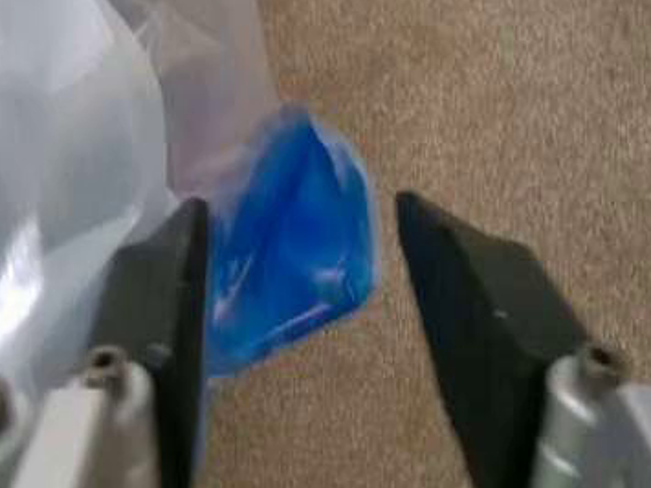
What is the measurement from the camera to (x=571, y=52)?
40.0 cm

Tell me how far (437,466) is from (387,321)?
0.227ft

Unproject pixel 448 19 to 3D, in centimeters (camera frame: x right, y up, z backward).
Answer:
(8.3, 11.6, -42.2)

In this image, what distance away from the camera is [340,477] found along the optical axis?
36.0 cm

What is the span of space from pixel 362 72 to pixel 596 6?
15.1 centimetres

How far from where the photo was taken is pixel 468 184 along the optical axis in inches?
15.33

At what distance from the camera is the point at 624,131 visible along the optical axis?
38.1 centimetres

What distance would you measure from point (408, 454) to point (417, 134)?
0.154 metres

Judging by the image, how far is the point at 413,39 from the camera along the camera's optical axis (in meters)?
0.423

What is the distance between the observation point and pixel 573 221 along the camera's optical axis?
0.373 meters

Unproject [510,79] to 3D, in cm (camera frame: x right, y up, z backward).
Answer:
(11.8, 8.0, -40.3)

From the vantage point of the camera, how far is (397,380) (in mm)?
369

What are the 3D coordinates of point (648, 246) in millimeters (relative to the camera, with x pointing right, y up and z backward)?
(181, -1, -363)

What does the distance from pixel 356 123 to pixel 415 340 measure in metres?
0.119

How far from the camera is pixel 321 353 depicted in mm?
380

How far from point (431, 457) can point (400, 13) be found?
0.227 m

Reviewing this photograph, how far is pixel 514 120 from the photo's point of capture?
1.296 ft

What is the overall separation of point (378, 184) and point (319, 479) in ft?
0.480
